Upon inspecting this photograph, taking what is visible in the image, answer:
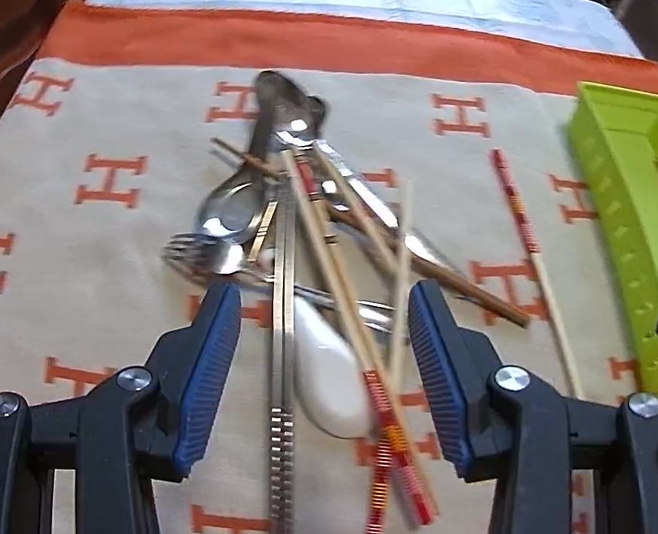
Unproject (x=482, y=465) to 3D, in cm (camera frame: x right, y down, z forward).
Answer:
(2.6, 3.7, 7.4)

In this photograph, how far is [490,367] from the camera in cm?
9.0

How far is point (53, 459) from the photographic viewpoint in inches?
2.82

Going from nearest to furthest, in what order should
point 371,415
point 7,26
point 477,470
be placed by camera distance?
point 477,470 → point 371,415 → point 7,26

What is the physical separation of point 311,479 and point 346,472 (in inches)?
0.71

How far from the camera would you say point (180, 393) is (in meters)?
0.082

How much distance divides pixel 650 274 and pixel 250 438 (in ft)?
0.847

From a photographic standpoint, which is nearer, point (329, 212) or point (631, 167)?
point (329, 212)

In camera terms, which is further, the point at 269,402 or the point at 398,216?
the point at 398,216

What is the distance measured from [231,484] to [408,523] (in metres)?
0.091

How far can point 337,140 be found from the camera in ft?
1.034

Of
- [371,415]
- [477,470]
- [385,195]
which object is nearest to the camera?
[477,470]

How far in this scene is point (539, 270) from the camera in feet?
0.926

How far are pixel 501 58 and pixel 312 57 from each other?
0.179 m

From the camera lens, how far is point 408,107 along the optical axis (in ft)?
1.104

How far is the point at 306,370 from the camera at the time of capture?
9.24 inches

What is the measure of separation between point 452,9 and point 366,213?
0.939 ft

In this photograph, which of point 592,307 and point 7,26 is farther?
point 7,26

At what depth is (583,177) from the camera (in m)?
0.325

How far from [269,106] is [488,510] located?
279mm

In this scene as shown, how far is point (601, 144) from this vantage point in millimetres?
295

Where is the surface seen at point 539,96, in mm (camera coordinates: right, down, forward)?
(188, -143, 359)

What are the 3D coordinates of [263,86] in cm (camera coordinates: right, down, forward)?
(-4.4, -11.9, 28.8)
